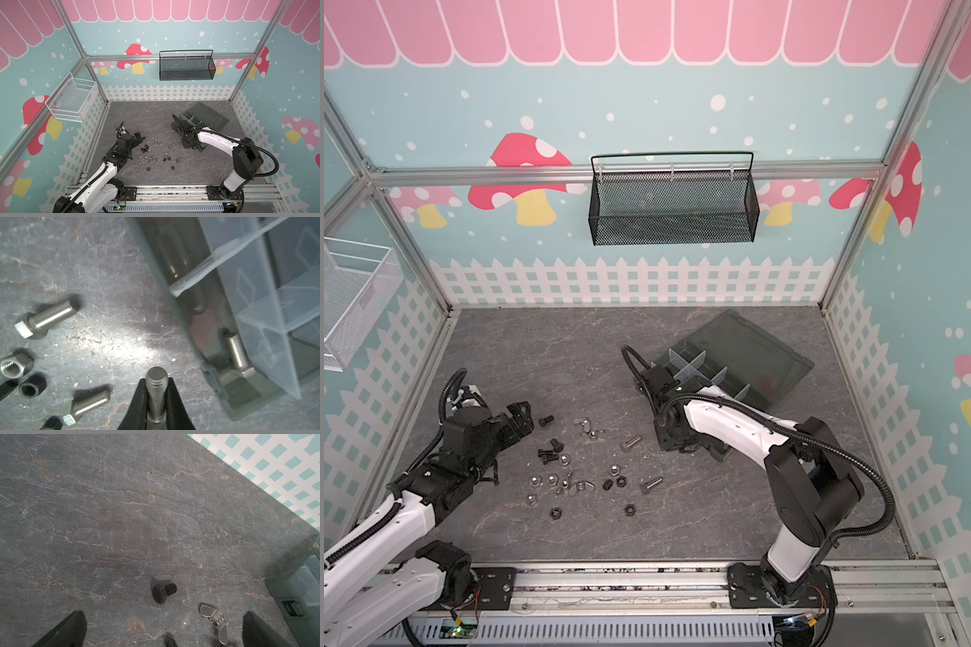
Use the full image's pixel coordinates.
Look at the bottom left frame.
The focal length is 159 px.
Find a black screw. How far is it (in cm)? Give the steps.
Pixel: (164, 593)
Endpoints: (153, 599), (172, 583)
Apparent size = sqrt((172 - 153)^2 + (599 - 583)^2) = 25 px
Real size ≈ 3.3 cm
Distance = focal length * real size / apparent size = 159 * 3.3 / 25 = 21.0 cm
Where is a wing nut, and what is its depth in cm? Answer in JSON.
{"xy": [214, 620], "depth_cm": 23.6}
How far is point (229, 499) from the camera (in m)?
0.402
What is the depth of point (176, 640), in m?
0.215
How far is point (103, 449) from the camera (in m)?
0.296
